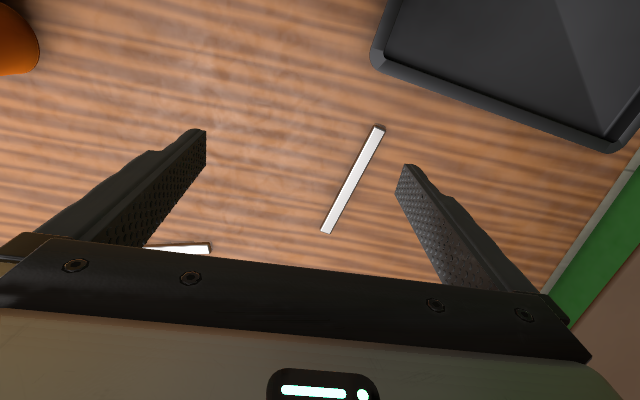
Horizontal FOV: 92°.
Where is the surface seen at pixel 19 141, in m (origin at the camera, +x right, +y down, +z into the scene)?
(-0.481, -0.094, 0.498)

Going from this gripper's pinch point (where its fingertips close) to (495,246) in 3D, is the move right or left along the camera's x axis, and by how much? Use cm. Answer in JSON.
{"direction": "right", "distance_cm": 8.3}

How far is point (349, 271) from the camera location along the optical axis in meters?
0.649

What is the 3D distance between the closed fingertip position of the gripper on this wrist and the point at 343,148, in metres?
0.325

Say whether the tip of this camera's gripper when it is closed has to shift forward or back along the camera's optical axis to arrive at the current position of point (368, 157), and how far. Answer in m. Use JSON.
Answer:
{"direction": "forward", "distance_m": 0.311}

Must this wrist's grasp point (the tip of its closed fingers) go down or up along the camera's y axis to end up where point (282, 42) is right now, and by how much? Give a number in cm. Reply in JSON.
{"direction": "up", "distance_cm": 20.1}

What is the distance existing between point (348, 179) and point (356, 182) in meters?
0.015

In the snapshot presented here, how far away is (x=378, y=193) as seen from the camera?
0.564 meters

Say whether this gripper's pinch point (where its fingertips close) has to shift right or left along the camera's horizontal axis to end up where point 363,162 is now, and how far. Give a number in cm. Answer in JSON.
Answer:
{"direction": "right", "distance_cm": 8.2}

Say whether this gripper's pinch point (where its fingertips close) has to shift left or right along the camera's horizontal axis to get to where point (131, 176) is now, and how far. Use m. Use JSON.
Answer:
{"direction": "left", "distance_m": 0.067}

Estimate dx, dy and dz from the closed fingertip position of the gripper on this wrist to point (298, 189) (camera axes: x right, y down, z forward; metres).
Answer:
(-0.029, 0.005, 0.348)

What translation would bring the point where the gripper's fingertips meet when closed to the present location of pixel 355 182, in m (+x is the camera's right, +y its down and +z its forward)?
(0.071, -0.007, 0.332)

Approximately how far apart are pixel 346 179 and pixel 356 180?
0.68 inches

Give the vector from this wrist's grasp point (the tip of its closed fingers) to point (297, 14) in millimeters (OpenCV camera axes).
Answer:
(-22, -232, 221)

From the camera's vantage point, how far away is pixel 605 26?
0.445 m

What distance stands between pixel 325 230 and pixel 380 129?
210mm

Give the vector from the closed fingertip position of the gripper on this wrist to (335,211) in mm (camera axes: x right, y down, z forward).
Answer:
(37, 45, 358)

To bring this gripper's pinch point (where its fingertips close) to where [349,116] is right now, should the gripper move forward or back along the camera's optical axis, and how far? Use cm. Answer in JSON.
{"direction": "forward", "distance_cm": 29.0}

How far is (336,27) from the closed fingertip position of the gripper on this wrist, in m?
0.320

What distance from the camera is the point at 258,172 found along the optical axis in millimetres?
537
